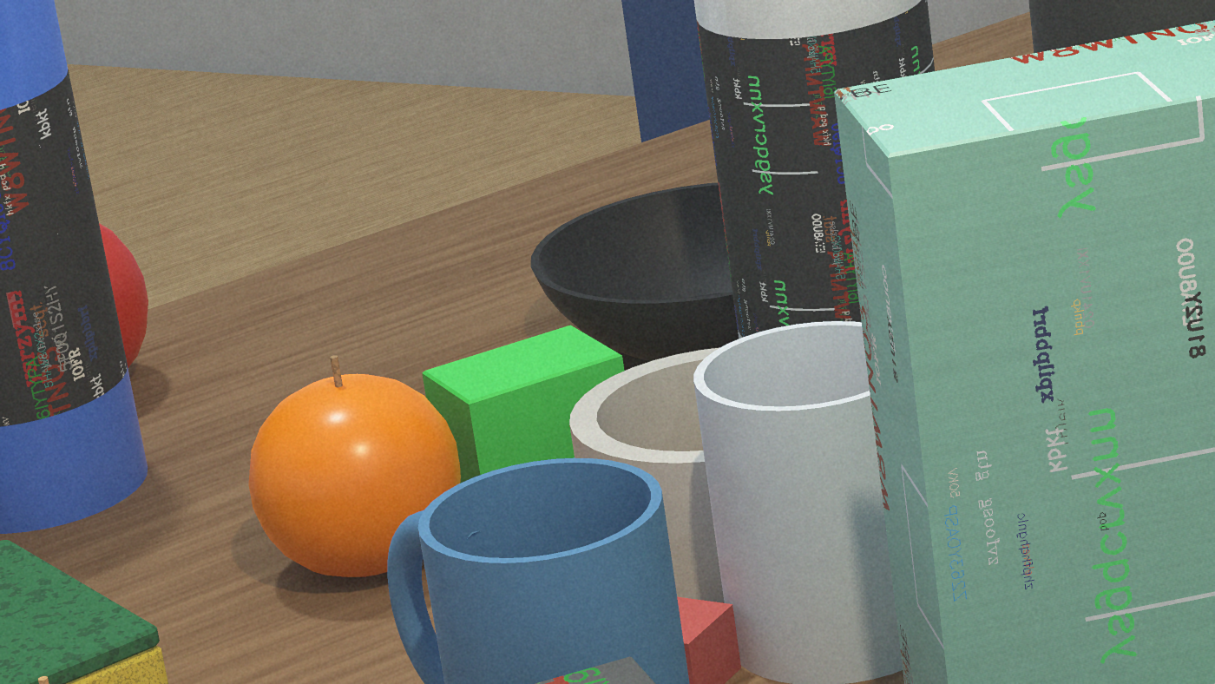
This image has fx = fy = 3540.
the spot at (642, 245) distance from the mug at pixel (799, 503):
34.4 cm
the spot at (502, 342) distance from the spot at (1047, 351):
49.1 cm
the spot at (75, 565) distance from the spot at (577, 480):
27.6 cm
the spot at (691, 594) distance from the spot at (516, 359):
12.9 cm
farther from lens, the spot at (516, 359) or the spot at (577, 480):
the spot at (516, 359)
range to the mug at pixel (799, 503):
101.9 cm
